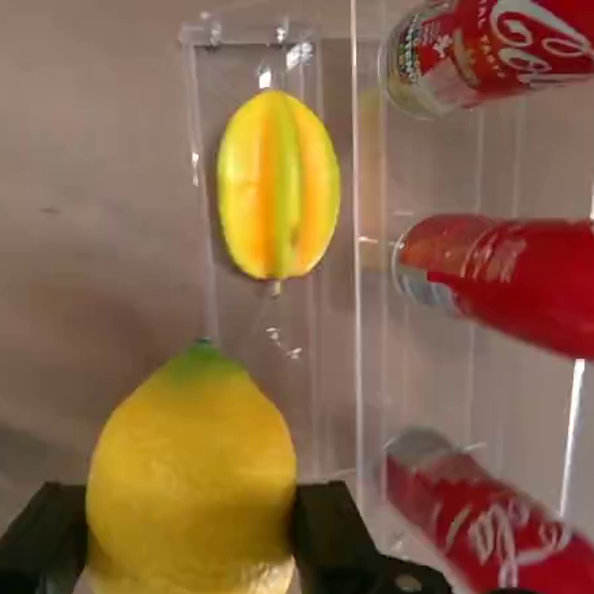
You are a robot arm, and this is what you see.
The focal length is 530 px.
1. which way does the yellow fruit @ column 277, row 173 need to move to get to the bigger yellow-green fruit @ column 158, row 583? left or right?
left
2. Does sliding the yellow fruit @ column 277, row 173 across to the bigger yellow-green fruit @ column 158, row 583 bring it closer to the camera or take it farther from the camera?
closer
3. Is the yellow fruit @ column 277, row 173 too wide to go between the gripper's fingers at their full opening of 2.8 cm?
yep
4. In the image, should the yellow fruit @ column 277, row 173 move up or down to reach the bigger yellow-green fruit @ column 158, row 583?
down
